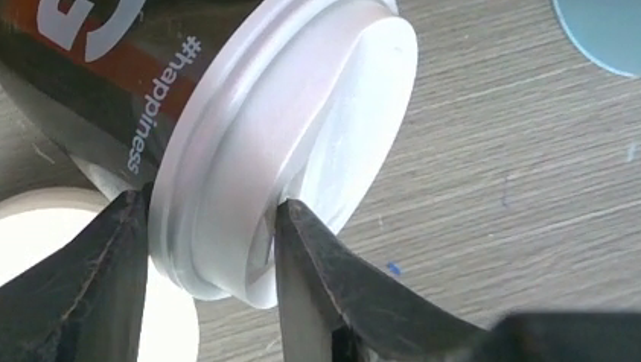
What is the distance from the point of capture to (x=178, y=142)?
129 millimetres

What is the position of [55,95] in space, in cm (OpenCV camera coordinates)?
(-6.7, -2.2, 15.8)

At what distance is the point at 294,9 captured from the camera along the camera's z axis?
0.428 ft

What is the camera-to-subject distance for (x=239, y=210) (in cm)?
13.1

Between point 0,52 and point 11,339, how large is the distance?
0.431 ft

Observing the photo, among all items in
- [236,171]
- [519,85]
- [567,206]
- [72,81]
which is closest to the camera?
[236,171]

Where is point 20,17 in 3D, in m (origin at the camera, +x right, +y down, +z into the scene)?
(-0.082, -0.045, 0.168)

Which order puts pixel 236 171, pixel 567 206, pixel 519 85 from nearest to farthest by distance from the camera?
pixel 236 171 < pixel 519 85 < pixel 567 206

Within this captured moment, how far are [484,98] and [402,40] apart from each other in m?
0.130

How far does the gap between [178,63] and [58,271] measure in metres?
0.057

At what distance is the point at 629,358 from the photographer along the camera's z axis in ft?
0.120

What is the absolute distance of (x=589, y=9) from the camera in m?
0.253

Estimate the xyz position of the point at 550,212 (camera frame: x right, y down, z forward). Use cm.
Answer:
(9.7, 1.3, 30.3)

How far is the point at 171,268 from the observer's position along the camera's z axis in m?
0.140

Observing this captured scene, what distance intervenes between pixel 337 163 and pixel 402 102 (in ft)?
0.088

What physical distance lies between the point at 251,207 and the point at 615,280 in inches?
9.80

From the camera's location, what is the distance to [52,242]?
196 mm

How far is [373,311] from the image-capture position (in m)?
0.087

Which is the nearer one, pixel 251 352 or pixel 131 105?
pixel 131 105

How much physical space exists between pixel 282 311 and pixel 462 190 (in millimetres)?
168

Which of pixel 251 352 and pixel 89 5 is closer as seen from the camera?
pixel 89 5

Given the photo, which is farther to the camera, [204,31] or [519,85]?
[519,85]

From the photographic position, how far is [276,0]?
0.131 m
